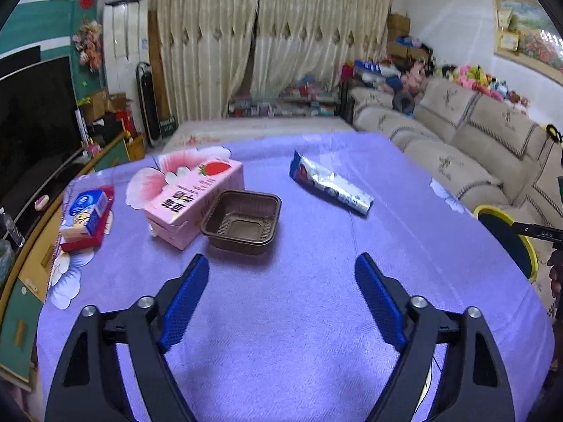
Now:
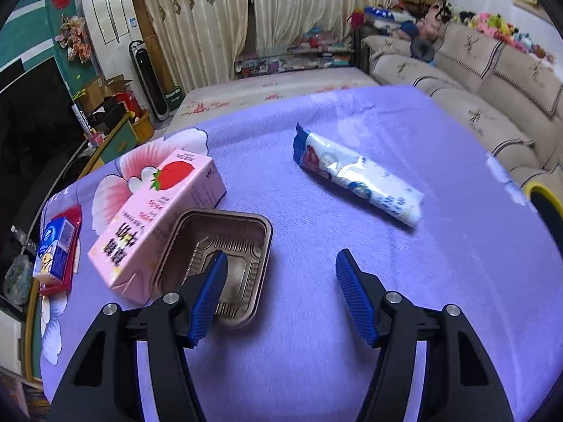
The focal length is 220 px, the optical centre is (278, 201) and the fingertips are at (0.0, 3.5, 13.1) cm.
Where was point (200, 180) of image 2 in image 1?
[234, 174]
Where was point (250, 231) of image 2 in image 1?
[266, 206]
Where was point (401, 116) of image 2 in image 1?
[367, 154]
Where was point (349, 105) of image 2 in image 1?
[329, 144]
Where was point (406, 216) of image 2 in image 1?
[360, 207]
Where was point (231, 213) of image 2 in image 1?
[255, 193]
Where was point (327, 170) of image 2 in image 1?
[311, 179]
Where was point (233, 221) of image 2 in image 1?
[255, 198]
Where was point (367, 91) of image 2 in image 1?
[343, 135]
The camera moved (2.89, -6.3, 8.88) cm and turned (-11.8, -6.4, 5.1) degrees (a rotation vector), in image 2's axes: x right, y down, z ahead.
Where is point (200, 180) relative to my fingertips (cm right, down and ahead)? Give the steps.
Match in image 1: (234, 174)
Lens distortion: small
Without the rotation = (234, 174) rotated by (11.8, 6.4, -5.1) degrees = (253, 130)
Disparity in x = 253 - 200 = 53 px
Pixels from centre = 253 - 278 = -25 px
Depth = (focal length · move right - pixels from centre · move ahead) / disparity = (220 · 2.89 - (-25) · 8.88) / 53 = (635.8 - (-222)) / 53 = 857.8 / 53 = 16.2 cm
Right of the camera ≈ -6.0 cm
Down from the camera ≈ -1.7 cm
Offset = (right, down, depth) - fingertips = (-6.0, -1.7, 16.2) - (0.0, 3.5, 13.1) = (-6.0, -5.2, 3.1) cm
Between the fingers? no
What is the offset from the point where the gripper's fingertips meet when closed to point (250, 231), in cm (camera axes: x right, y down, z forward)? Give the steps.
Match in image 1: (266, 206)
Lens distortion: small
Without the rotation = (266, 206) rotated by (11.8, 6.4, -5.1) degrees = (289, 160)
Disparity in y = 160 - 231 = -71 px
Pixels from centre = 160 - 201 = -41 px
Depth = (focal length · move down - pixels from centre · move ahead) / disparity = (220 · (-6.3) - (-41) · 8.88) / (-71) = (-1386 - (-364.08)) / (-71) = -1021.92 / (-71) = 14.4 cm
Right of the camera = (x - centre x) · depth / focal length = (250 - 278) · 14.4 / 220 = -1.8 cm
Down from the camera = (y - centre y) · depth / focal length = (231 - 201) · 14.4 / 220 = 2.0 cm
Offset = (right, down, depth) - fingertips = (-1.8, 2.0, 14.4) - (0.0, 3.5, 13.1) = (-1.8, -1.5, 1.3) cm
Between the fingers? no
